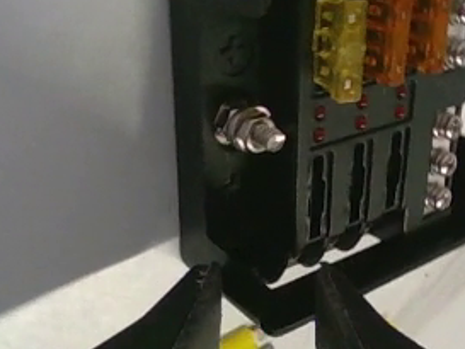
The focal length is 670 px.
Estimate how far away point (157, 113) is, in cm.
14.6
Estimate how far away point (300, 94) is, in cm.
13.3
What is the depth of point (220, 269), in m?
0.156
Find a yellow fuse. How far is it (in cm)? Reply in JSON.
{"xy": [341, 17], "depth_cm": 12.8}
